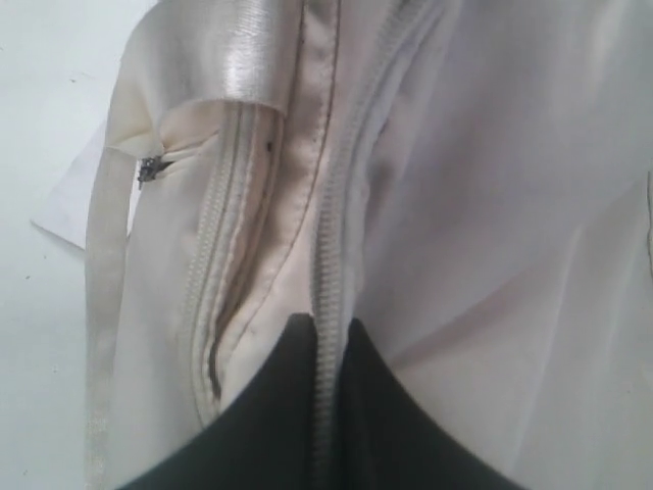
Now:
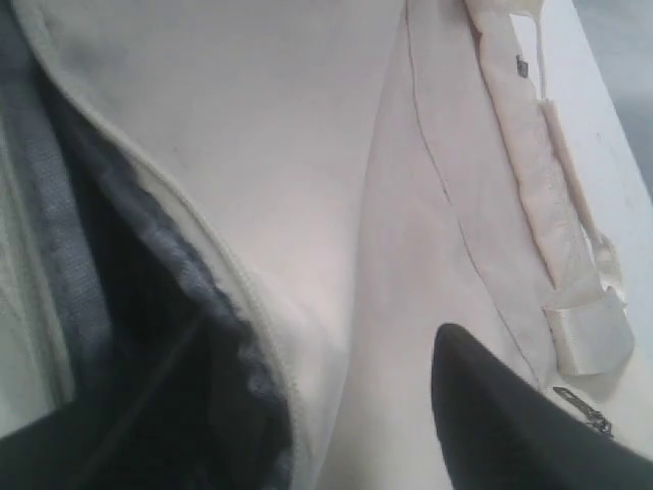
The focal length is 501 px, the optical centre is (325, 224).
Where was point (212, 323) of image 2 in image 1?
moved
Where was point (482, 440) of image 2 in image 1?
on the gripper
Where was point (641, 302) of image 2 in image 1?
out of view
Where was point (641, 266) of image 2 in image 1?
out of view
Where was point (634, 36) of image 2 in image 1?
out of view
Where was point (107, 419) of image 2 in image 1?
on the gripper
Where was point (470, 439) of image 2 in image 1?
on the gripper
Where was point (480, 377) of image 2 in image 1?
on the gripper
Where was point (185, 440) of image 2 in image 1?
on the gripper
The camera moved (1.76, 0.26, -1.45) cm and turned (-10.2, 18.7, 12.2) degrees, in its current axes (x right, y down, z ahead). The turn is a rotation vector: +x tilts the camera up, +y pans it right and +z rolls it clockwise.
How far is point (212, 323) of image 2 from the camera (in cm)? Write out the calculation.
Same point in image 1: it moved, so can't triangulate
Depth ≈ 11.2 cm
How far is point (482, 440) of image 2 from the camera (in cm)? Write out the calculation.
Same point in image 1: it moves with the camera, so can't triangulate
Depth ≈ 9.0 cm
